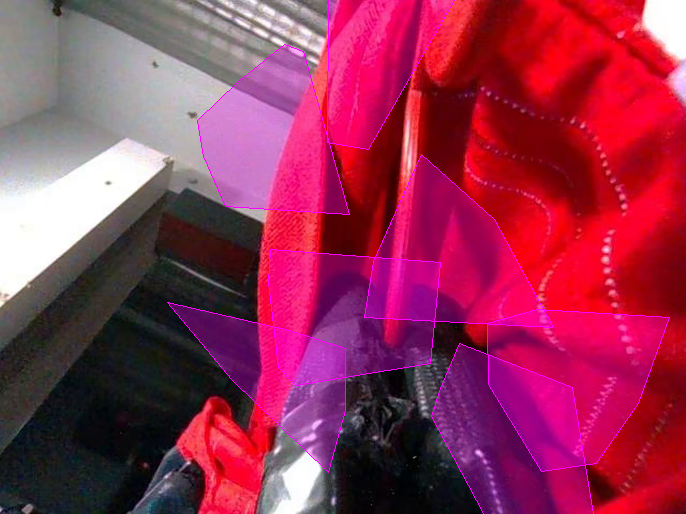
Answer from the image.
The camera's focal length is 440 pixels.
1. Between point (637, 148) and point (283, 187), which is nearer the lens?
point (637, 148)
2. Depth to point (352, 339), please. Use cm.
about 6 centimetres
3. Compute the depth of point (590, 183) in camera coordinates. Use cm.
about 8 centimetres
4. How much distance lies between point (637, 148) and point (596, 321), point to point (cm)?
about 3 centimetres
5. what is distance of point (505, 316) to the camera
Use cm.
about 8 centimetres
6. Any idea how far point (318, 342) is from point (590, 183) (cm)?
about 5 centimetres
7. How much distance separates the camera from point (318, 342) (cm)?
about 7 centimetres
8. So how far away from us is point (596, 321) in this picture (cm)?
about 6 centimetres
